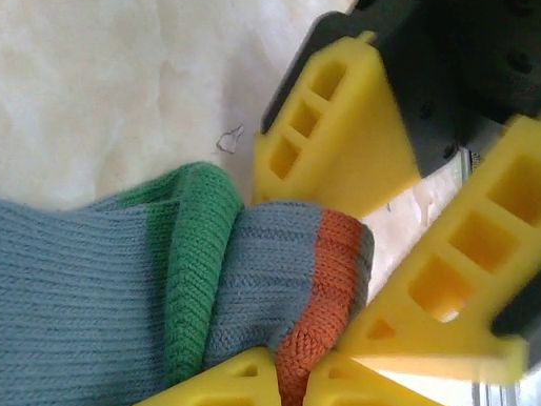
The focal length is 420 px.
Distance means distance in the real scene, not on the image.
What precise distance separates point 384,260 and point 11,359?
161 mm

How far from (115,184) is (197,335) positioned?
0.043 m

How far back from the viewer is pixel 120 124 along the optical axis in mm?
109

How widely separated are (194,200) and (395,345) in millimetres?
53

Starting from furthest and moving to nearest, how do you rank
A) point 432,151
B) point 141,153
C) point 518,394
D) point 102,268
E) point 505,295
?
point 518,394, point 432,151, point 141,153, point 102,268, point 505,295

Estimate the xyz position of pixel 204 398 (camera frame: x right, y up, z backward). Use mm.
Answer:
(-11, -34, -70)

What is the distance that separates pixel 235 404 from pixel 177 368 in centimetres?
1.9

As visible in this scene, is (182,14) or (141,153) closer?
(141,153)

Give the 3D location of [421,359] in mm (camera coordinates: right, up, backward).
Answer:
(29, -30, -76)

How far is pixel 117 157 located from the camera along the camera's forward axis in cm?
10.6

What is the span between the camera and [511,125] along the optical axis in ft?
0.240

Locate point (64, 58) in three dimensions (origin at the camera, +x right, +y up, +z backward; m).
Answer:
(-0.049, 0.035, -0.103)

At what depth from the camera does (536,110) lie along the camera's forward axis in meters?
0.071

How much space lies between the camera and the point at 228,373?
78mm

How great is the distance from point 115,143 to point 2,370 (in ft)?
0.186

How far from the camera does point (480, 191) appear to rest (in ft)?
0.241

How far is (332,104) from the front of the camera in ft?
0.352

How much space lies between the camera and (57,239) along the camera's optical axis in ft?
0.274

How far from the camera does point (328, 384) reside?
0.238 ft

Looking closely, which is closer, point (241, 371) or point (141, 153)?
point (241, 371)

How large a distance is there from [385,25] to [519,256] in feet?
0.217

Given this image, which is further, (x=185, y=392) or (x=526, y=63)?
(x=526, y=63)

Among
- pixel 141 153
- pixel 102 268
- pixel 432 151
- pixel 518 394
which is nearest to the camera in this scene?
pixel 102 268
